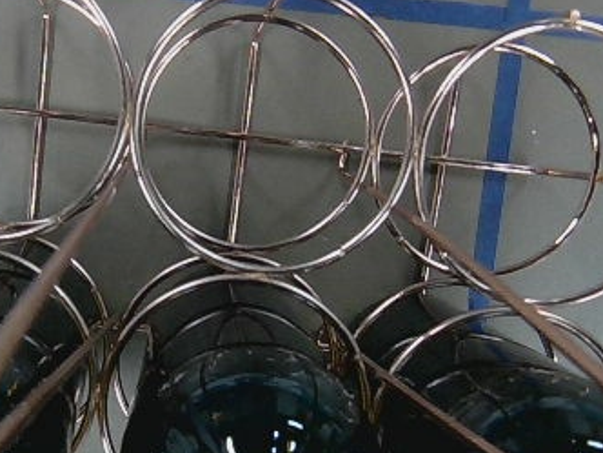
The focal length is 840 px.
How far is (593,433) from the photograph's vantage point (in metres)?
0.218

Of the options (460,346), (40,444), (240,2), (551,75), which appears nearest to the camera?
(40,444)

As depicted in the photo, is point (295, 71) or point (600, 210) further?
point (600, 210)

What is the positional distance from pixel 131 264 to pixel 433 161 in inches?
5.47

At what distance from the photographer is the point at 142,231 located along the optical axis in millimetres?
364

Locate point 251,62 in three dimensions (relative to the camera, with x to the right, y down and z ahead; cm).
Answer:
(-2.2, -6.9, 36.2)

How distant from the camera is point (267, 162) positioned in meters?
0.368

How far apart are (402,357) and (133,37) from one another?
17.7cm

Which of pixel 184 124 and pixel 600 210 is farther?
pixel 600 210

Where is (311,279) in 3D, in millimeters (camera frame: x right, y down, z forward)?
(4, 23, 374)

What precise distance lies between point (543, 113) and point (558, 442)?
0.200 meters

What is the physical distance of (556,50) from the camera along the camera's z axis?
384mm

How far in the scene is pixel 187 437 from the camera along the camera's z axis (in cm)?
20.9

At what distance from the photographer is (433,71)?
0.376m

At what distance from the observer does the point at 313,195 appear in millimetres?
372

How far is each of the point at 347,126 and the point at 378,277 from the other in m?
0.068

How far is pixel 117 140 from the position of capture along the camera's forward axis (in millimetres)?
341

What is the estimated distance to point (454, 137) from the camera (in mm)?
379

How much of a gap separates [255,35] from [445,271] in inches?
5.17

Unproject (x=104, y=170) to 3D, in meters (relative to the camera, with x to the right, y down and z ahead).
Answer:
(-0.083, -0.024, 0.349)

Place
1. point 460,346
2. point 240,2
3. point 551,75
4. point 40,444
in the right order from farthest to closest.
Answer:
point 551,75, point 240,2, point 460,346, point 40,444

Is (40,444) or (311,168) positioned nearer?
(40,444)
